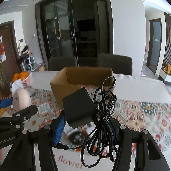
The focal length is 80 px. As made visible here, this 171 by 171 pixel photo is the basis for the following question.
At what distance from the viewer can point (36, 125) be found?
0.295m

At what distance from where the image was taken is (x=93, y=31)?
2433 millimetres

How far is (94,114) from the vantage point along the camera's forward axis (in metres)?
0.096

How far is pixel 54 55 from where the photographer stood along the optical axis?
1.762m

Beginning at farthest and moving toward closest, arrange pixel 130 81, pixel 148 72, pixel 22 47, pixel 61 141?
1. pixel 148 72
2. pixel 22 47
3. pixel 130 81
4. pixel 61 141

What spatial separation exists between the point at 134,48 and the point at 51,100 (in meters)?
1.461

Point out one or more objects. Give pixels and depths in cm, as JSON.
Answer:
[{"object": "black power adapter", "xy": [79, 107], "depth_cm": 10.5}]

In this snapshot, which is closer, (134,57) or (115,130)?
(115,130)

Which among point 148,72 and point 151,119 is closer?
point 151,119

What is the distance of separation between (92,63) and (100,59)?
213.5 cm

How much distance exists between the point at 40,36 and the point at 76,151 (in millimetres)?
2067

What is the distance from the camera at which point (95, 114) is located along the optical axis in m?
0.096

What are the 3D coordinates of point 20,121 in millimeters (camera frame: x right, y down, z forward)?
(-92, 49, 79)

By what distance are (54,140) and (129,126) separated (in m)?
0.321

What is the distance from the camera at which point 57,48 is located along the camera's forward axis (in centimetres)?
163.5

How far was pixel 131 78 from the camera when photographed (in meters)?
0.565

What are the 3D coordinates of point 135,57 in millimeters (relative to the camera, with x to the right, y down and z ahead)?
(909, -529, 1204)

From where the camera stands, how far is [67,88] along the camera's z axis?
283mm
